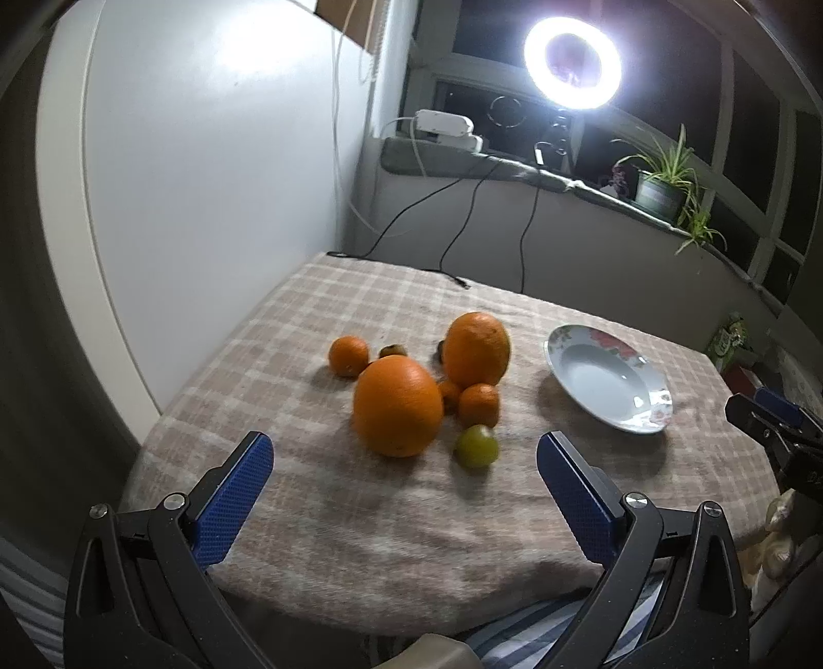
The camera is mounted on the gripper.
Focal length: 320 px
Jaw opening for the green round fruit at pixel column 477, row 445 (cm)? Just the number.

3.2

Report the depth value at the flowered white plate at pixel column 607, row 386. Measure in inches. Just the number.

12.4

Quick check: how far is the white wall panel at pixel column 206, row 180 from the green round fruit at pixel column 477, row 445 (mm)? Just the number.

324

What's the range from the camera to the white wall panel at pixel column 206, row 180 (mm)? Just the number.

220

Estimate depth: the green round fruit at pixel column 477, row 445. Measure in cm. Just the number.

21.7

